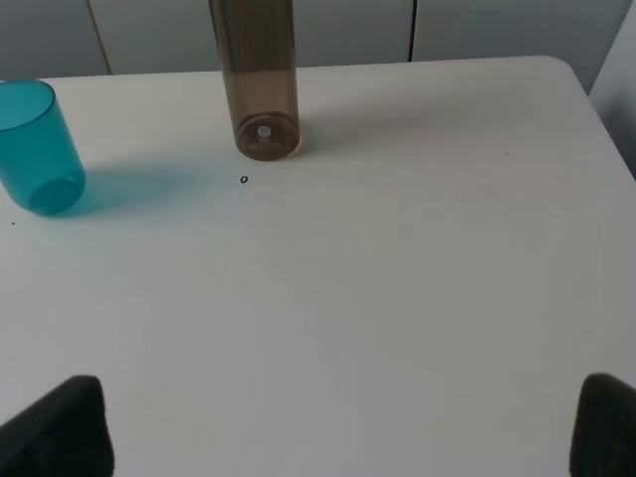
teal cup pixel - (36, 146)
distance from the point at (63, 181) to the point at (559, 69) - 516 mm
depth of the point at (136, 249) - 488 mm
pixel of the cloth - no cloth visible
